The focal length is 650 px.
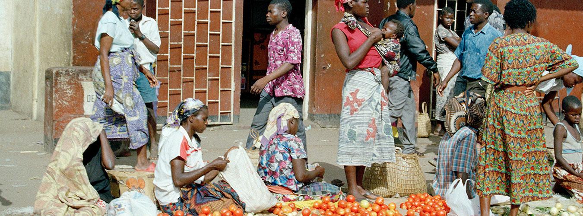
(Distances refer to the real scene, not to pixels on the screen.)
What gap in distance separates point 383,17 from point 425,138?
2.01 m

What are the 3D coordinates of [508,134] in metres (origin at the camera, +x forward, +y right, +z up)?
(4.89, 1.64, -0.20)

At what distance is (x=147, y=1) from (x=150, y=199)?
462 cm

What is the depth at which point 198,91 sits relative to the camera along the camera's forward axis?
9.45 metres

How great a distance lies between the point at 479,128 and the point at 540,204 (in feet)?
3.12

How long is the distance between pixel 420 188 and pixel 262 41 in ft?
27.5

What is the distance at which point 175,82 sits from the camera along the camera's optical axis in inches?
366

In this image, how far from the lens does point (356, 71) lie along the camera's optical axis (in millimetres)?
5746

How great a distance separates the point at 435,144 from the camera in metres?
9.35

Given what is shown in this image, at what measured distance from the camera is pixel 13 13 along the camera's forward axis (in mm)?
10938

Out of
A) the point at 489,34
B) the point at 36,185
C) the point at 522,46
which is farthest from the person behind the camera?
the point at 489,34

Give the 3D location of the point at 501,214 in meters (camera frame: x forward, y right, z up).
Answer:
(5.57, 1.81, -0.91)

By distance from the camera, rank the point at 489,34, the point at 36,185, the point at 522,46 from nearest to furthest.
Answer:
the point at 522,46
the point at 36,185
the point at 489,34

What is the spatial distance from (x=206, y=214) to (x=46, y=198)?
1206 millimetres

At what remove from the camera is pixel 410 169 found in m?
6.06

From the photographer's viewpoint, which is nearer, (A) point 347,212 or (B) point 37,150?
(A) point 347,212

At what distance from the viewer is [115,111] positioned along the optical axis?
6.04 meters

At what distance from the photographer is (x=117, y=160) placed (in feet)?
24.0

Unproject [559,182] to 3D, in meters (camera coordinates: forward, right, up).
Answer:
(6.31, 2.62, -0.73)

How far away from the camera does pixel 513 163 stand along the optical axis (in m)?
4.90

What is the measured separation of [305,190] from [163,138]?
1.31 m

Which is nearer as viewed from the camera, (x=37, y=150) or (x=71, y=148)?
(x=71, y=148)

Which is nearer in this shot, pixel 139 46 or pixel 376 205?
pixel 376 205
